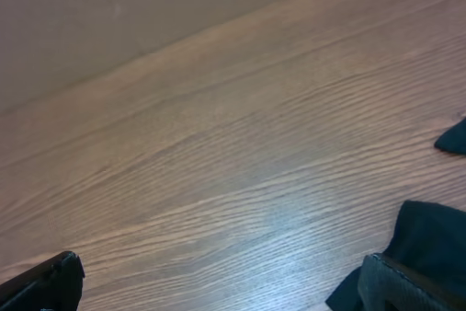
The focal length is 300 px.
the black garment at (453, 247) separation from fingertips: 32.9cm
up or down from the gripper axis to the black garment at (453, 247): down
